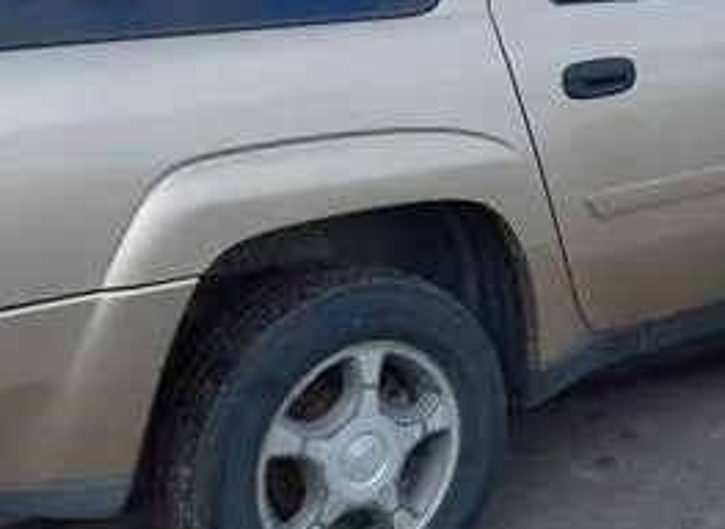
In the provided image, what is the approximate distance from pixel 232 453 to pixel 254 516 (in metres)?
0.16

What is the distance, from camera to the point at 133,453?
308 centimetres

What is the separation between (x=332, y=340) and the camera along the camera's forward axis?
10.4ft

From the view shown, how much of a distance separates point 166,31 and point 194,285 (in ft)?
1.57

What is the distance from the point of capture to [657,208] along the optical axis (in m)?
3.64

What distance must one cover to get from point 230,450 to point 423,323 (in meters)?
0.48

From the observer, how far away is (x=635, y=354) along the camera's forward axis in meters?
3.88

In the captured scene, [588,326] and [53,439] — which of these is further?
[588,326]

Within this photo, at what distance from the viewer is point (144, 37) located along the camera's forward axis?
9.62 feet

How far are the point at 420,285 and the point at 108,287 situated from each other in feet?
2.31

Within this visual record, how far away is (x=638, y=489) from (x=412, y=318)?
100 cm

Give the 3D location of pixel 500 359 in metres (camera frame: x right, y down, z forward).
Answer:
(0.32, 0.22, 3.66)

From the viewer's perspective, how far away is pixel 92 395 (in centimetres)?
296

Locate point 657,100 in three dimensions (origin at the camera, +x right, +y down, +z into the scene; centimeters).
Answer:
(68, -38, 357)

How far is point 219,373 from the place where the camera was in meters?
3.08

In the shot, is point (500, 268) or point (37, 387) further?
point (500, 268)

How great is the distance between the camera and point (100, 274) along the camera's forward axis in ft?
9.44

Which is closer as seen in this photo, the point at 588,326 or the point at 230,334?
the point at 230,334

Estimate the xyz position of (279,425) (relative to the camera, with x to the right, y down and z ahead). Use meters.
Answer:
(-0.16, 0.32, 3.22)

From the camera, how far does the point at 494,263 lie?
3548 mm

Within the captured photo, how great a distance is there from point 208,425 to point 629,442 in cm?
156
